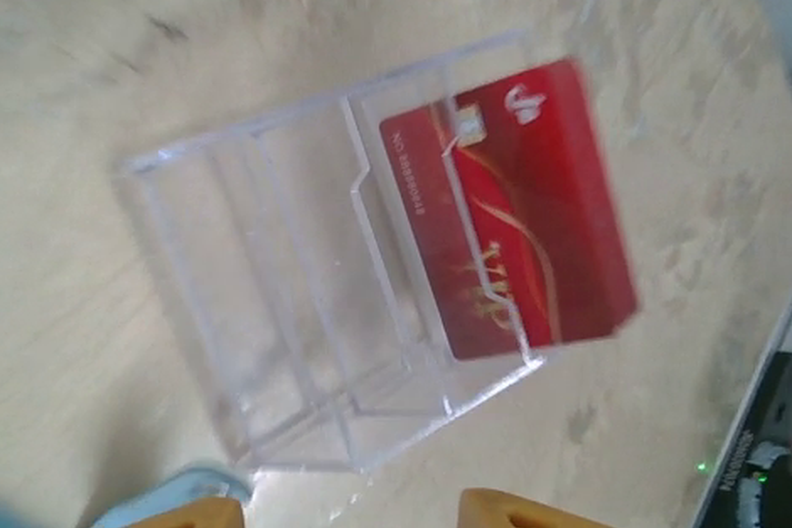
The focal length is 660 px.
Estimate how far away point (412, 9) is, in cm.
26.3
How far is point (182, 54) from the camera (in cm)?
20.9
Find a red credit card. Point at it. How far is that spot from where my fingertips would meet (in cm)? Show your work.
Where the fingertips would meet: pixel (345, 520), depth ≈ 9.4 cm
Red credit card: pixel (524, 157), depth ≈ 19.8 cm
Forward = object depth - fingertip depth = 19.8 - 9.4 = 10.4 cm
Right of the fingertips ≈ 5.5 cm
Down from the fingertips ≈ -7.1 cm
Distance = √(forward² + right² + down²) = √(10.4² + 5.5² + (-7.1)²) = 13.7 cm
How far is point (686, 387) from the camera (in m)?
0.38
